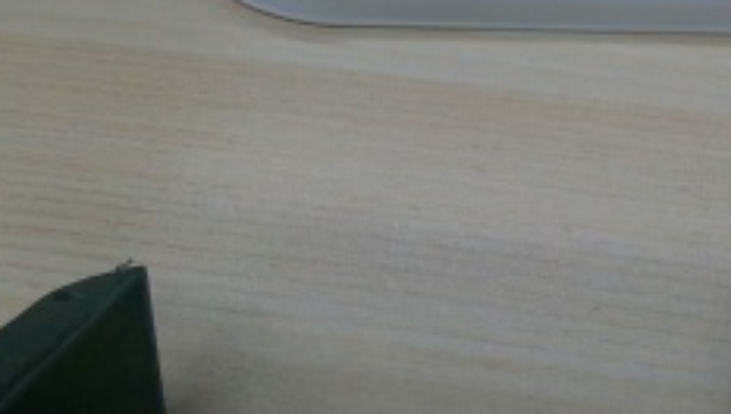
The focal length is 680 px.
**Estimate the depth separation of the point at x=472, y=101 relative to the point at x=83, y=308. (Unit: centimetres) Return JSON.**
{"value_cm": 5.5}

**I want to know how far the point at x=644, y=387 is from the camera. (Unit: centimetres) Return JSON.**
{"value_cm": 9.5}

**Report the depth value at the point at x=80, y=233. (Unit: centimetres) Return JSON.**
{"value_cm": 11.5}

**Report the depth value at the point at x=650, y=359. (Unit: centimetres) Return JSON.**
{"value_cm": 9.7}

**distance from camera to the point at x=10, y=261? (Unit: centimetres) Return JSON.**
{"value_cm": 11.3}

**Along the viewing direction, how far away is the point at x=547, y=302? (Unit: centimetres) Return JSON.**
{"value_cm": 10.3}

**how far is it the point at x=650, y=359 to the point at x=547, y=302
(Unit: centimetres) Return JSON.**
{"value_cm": 1.7}

